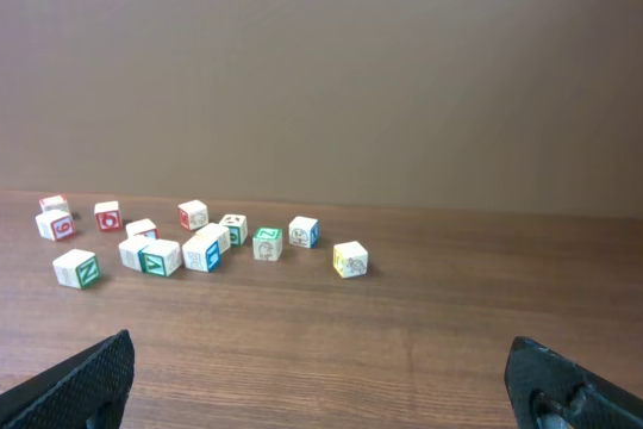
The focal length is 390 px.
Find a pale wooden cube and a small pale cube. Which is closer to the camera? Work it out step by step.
Pale wooden cube: pixel (55, 222), depth ≈ 50.4 cm
Small pale cube: pixel (76, 266), depth ≈ 40.8 cm
Comparison: 40.8 < 50.4
Answer: small pale cube
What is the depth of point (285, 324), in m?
0.376
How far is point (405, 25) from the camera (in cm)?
51.9
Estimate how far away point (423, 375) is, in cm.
32.3
